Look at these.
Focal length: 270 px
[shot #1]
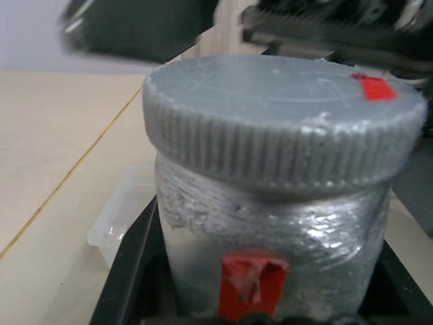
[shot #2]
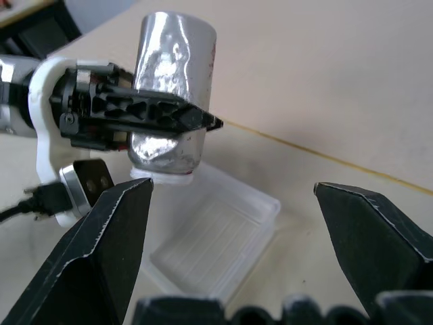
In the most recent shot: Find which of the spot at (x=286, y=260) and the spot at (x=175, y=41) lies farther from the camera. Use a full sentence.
Out of the spot at (x=286, y=260) and the spot at (x=175, y=41), the one further from the camera is the spot at (x=286, y=260).
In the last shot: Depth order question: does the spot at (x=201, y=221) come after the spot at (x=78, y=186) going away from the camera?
Yep
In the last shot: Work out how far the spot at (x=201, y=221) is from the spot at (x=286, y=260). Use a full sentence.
In the real scene, the spot at (x=201, y=221) and the spot at (x=286, y=260) are separated by 0.088m, point to point.
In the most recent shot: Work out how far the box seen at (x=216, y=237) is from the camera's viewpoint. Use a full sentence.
From the lens, the box seen at (x=216, y=237) is about 0.250m away.
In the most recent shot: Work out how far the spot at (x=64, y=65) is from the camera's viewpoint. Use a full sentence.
By my estimate, the spot at (x=64, y=65) is 0.181m from the camera.
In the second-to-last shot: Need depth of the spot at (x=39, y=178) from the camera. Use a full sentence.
The distance from the camera to the spot at (x=39, y=178) comes out to 0.304m.
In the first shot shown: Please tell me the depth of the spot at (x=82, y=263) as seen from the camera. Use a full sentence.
The spot at (x=82, y=263) has a depth from the camera of 0.215m.
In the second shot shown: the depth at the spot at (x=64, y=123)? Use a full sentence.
The camera sees the spot at (x=64, y=123) at a depth of 0.165m.
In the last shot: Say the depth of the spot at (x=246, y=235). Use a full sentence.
The distance from the camera to the spot at (x=246, y=235) is 0.243m.
